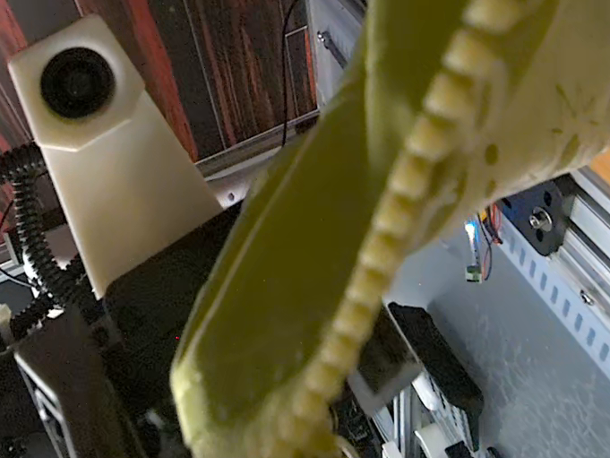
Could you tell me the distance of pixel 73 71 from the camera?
0.17m

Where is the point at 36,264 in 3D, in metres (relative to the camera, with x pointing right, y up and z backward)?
(-0.104, -0.013, -0.222)

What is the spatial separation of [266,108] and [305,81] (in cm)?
6.4

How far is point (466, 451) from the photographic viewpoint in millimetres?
790

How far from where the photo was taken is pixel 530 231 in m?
0.45

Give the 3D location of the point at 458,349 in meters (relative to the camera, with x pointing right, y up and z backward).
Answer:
(0.154, -0.111, -0.705)

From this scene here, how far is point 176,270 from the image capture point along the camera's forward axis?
0.603 feet

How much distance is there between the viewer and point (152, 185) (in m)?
0.19

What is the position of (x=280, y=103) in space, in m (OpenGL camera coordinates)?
(-0.036, 0.164, -0.815)

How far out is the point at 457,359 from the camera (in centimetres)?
71.2

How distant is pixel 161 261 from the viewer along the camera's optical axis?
0.609 feet

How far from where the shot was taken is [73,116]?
171 millimetres

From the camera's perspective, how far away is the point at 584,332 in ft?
1.49

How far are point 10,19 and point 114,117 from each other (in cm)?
49.5
